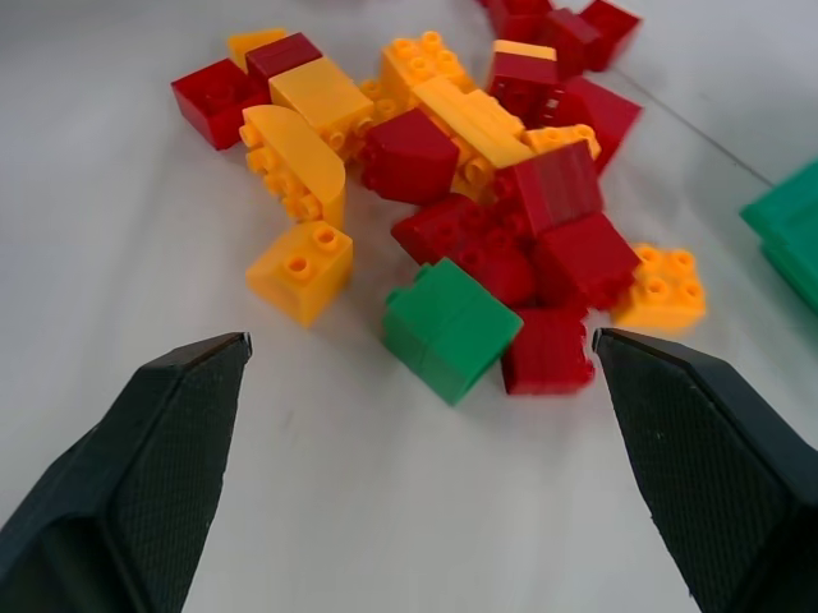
the depth at the green block located at (476, 339) in m?

0.172 metres

Quick question, how long is the green block located at (476, 339) in m?

0.041 metres

How wide is the green block located at (476, 339), for grasping purposes in m?

0.019 metres

